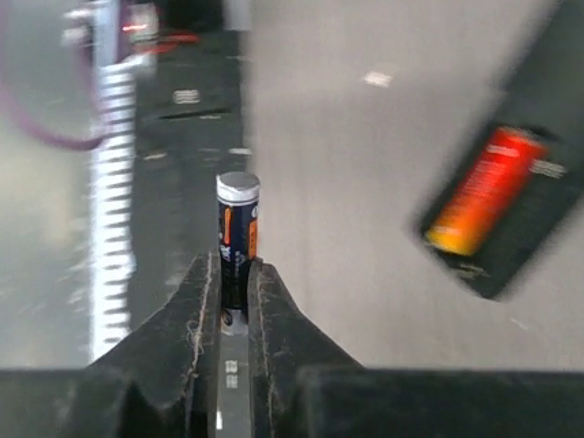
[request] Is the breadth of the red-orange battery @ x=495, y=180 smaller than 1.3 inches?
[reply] Yes.
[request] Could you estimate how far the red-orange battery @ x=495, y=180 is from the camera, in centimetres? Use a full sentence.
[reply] The red-orange battery @ x=495, y=180 lies at roughly 16.5 centimetres from the camera.
